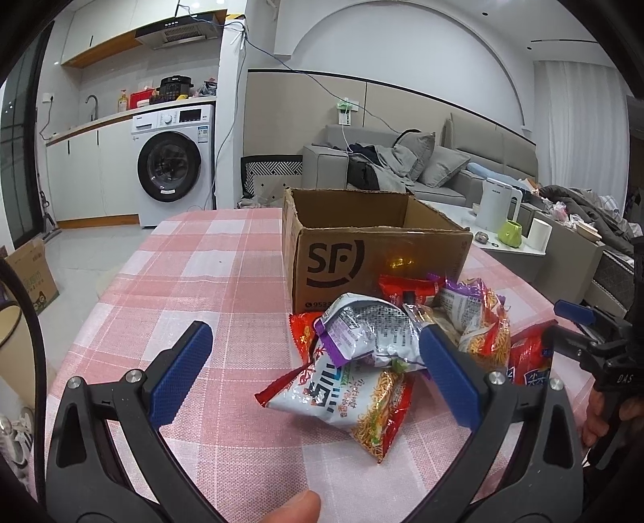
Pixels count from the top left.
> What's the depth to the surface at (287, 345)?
0.271 m.
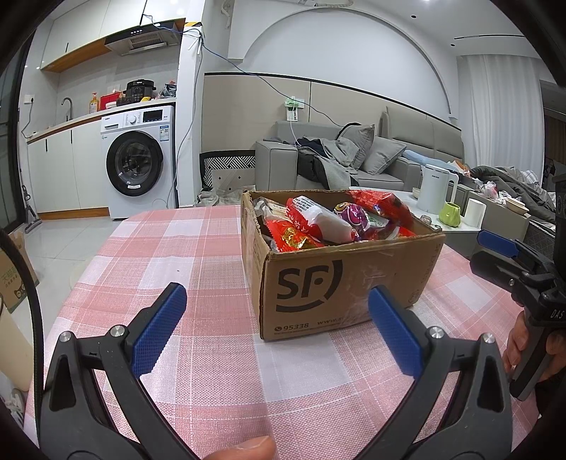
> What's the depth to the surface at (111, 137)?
1.393 m.
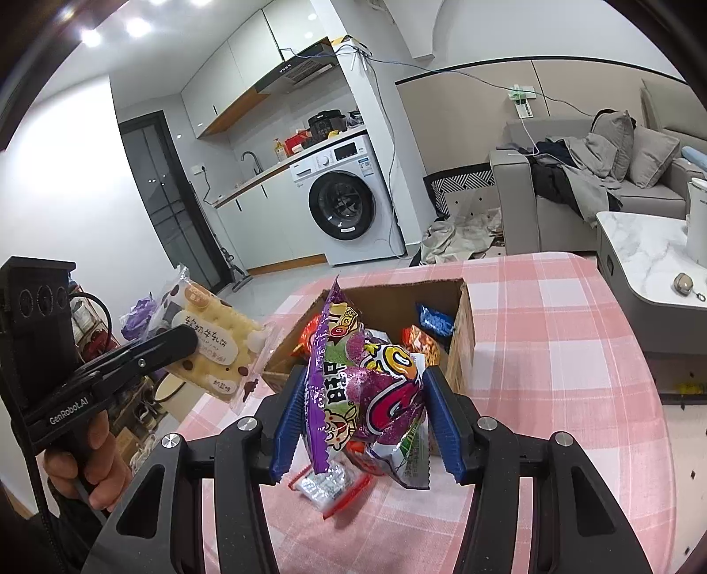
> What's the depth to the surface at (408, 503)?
0.225 m.
